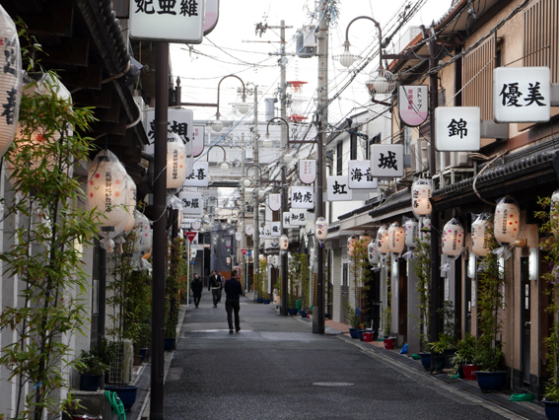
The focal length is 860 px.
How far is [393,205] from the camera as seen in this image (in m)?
26.9

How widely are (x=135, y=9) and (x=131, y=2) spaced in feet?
0.39

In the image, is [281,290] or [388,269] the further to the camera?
[281,290]

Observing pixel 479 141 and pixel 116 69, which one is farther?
pixel 479 141

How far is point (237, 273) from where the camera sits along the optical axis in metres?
33.3

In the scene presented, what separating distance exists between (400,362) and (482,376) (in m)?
6.65

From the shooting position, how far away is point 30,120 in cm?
671

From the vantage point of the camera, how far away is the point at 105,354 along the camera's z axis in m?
15.0

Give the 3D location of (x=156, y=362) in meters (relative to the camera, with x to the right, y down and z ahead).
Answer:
(-1.91, 2.36, 13.41)

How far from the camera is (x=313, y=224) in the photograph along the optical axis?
4300 cm

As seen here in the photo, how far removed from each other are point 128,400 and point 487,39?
11.5 metres

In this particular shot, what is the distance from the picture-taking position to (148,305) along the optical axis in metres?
21.5

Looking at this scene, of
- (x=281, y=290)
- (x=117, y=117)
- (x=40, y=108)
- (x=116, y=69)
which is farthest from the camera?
(x=281, y=290)

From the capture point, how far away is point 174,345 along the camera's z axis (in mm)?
27218

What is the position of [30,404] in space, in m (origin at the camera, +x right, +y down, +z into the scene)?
(-1.94, 1.51, 6.77)

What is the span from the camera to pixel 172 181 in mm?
15778

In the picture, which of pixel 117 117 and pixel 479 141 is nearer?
pixel 117 117

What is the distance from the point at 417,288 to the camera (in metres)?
23.4

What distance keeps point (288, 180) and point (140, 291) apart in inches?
1503

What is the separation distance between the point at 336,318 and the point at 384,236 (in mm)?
17613

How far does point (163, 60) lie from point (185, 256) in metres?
35.8

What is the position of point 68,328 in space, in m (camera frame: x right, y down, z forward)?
(-1.67, 0.94, 6.89)

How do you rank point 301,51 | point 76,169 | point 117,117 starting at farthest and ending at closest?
1. point 301,51
2. point 76,169
3. point 117,117
